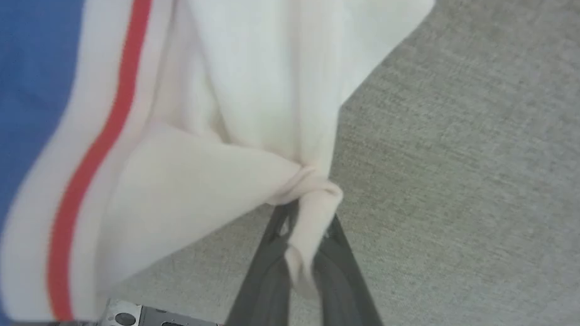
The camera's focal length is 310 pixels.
### What's the z-distance of the spot at pixel (462, 315) from the camera (inches)? Just the number.
4.4

### What's the z-distance of the spot at pixel (440, 254) from the camera (inches)? Just the number.
3.9

### What's the z-distance of the spot at pixel (215, 285) from the camera (inches)? Just the number.
4.6

### What's the z-distance of the spot at pixel (528, 131) from the camera (inches)? Just the number.
3.1

### What's the z-distance of the spot at pixel (420, 207) from the camera (inches)? Just the number.
3.6

### What's the z-distance of the spot at pixel (574, 119) from the camera (inches)? Just the number.
3.1

